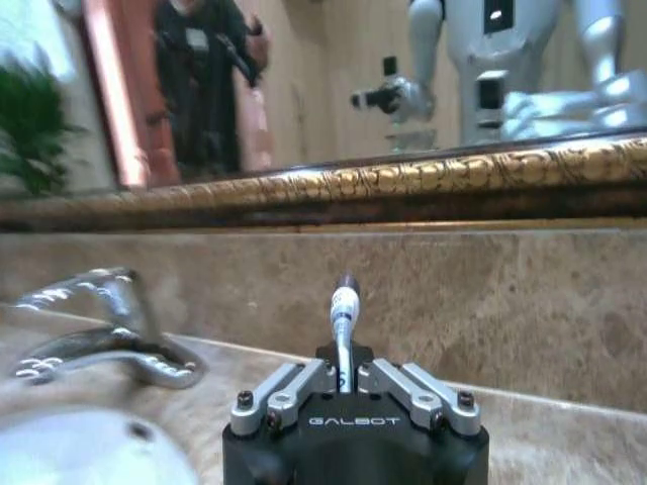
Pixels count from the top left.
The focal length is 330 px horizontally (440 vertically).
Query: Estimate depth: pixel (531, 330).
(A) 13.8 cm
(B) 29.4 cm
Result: B
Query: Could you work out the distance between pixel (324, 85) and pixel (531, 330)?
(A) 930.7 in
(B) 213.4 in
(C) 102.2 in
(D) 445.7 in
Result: C
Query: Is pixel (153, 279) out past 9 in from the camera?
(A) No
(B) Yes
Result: B
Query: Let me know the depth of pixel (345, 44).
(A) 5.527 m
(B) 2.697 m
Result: B
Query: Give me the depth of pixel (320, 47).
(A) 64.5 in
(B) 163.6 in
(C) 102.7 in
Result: C
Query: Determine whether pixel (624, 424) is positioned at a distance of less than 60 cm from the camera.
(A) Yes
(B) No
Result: A
